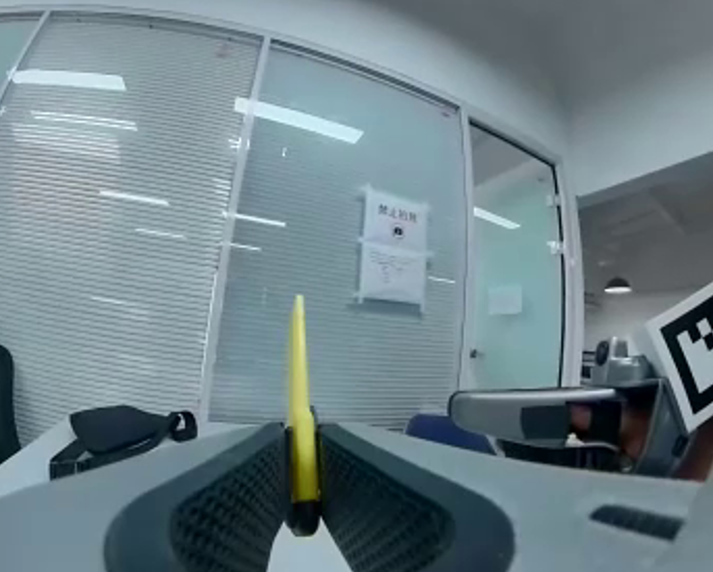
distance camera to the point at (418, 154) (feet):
4.7
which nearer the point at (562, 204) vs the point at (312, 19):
point at (312, 19)
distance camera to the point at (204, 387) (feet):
3.1
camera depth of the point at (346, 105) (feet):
4.2
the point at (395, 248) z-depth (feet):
4.3
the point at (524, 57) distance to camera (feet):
6.5
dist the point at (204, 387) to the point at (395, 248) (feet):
3.0
